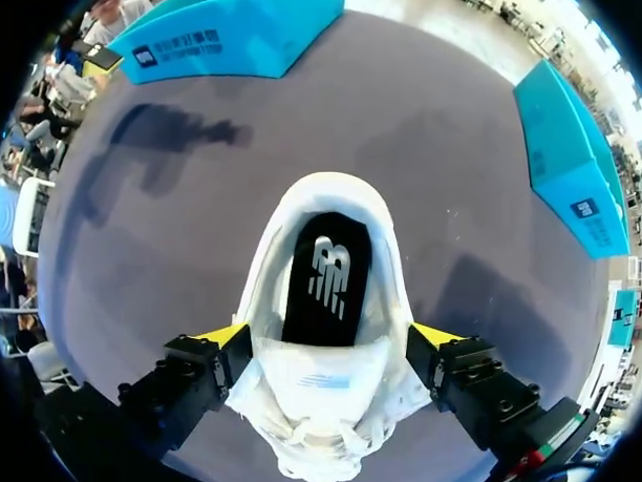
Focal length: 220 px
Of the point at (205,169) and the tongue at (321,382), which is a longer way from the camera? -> The point at (205,169)
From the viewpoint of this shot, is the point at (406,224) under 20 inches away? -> Yes
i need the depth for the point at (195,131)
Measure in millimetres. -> 222 millimetres
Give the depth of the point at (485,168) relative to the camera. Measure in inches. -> 9 inches
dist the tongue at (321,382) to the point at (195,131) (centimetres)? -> 29 centimetres
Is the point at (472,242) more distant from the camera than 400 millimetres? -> No
